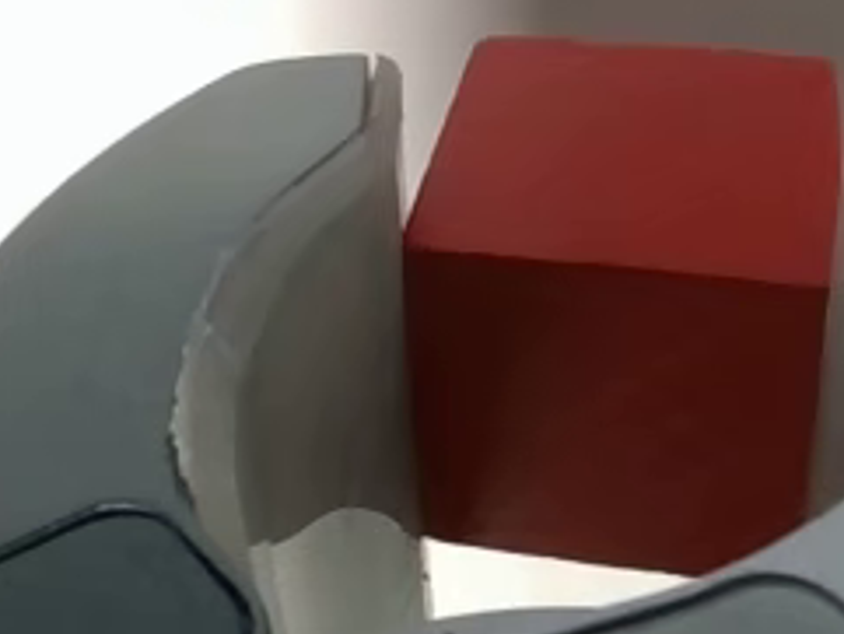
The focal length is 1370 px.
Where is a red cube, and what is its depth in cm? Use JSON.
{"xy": [621, 292], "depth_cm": 11.7}
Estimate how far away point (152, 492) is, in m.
0.077
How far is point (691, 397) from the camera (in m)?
0.121
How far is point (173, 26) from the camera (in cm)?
21.7
